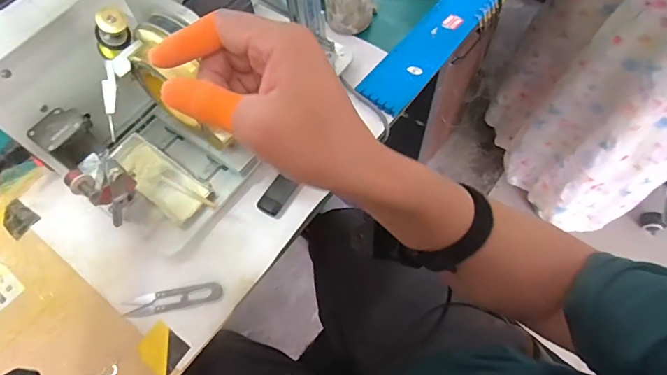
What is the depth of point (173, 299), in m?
0.44
